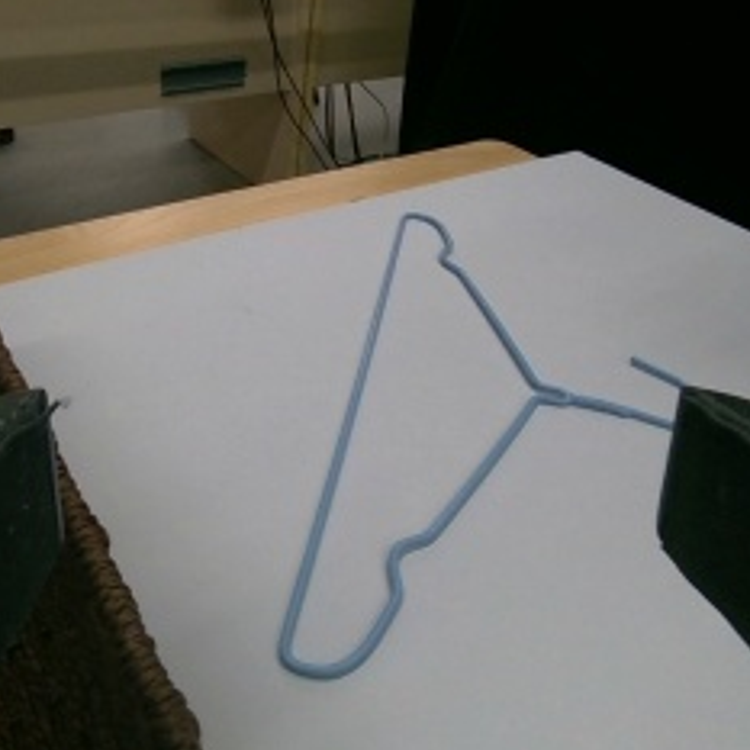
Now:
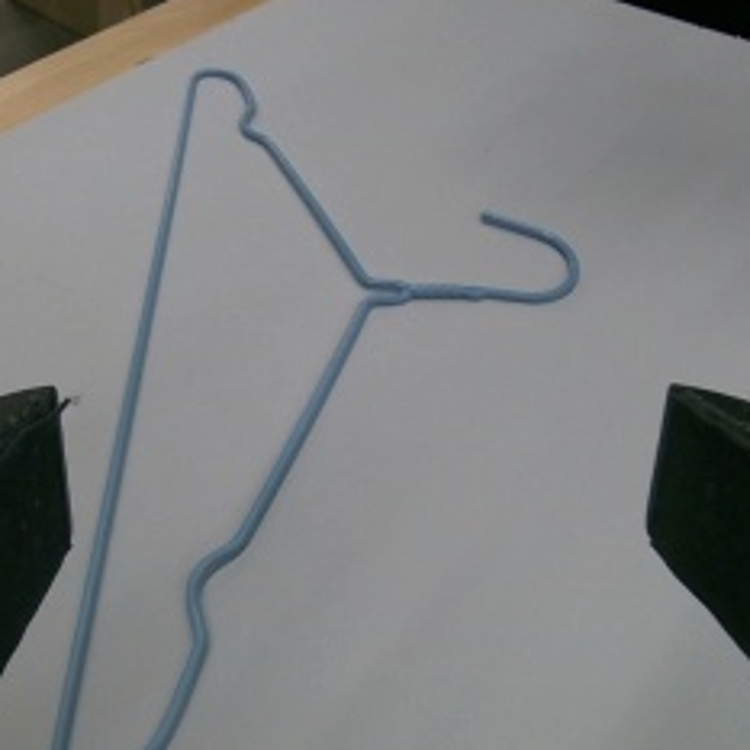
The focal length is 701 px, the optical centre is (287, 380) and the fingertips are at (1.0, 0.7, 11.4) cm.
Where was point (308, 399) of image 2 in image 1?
[486, 454]
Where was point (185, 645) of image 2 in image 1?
[383, 593]
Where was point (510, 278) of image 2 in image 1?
[650, 406]
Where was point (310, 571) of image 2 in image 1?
[484, 568]
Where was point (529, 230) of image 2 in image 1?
[668, 377]
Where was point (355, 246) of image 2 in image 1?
[529, 358]
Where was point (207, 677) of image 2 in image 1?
[401, 617]
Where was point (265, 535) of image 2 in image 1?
[450, 536]
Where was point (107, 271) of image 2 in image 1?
[332, 335]
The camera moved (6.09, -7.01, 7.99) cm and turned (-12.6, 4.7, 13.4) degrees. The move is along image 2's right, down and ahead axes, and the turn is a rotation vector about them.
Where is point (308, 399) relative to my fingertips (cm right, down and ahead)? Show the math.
In image 1: (486, 454)
Lens distortion: small
Without the rotation = (486, 454) rotated by (12.6, -4.7, -13.4) degrees = (420, 260)
Shift in y = 260 − 399 = -139 px
Pixels from centre = 260 − 380 = -120 px
Depth = (focal length × move down − pixels from centre × move ahead) ÷ shift = (701 × (-7.01) − (-120) × 7.99) ÷ (-139) = (-4914.01 − (-958.8)) ÷ (-139) = -3955.21 ÷ (-139) = 28.5 cm
Right of the camera = (x − centre x) × depth ÷ focal length = (308 − 287) × 28.5 ÷ 701 = 0.9 cm
Down from the camera = (y − centre y) × depth ÷ focal length = (399 − 380) × 28.5 ÷ 701 = 0.8 cm
Offset = (right, down, depth) − fingertips = (0.9, 0.8, 28.5) − (1.0, 0.7, 11.4) = (-0.1, 0.1, 17.1) cm
If I closed now, would that point be between the fingertips? no
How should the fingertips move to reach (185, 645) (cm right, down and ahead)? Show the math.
In image 1: (383, 593)
Lens distortion: small
Without the rotation = (383, 593) rotated by (12.6, -4.7, -13.4) degrees = (350, 413)
Shift in y = 413 − 645 = -232 px
Pixels from centre = 413 − 380 = 33 px
Depth = (focal length × move down − pixels from centre × move ahead) ÷ shift = (701 × (-7.01) − 33 × 7.99) ÷ (-232) = (-4914.01 − 263.67) ÷ (-232) = -5177.68 ÷ (-232) = 22.3 cm
Right of the camera = (x − centre x) × depth ÷ focal length = (185 − 287) × 22.3 ÷ 701 = -3.2 cm
Down from the camera = (y − centre y) × depth ÷ focal length = (645 − 380) × 22.3 ÷ 701 = 8.4 cm
Offset = (right, down, depth) − fingertips = (-3.2, 8.4, 22.3) − (1.0, 0.7, 11.4) = (-4.2, 7.7, 10.9) cm
If I closed now, would that point be between the fingertips? no
